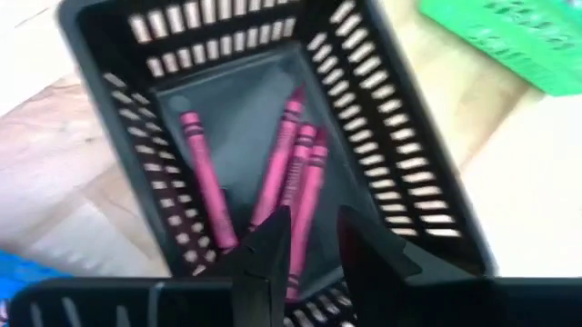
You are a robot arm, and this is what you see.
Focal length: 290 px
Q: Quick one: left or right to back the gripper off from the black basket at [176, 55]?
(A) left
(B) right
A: (B)
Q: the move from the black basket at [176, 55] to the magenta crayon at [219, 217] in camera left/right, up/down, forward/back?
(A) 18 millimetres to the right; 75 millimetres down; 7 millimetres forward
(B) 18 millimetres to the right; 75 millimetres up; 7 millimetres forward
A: (A)
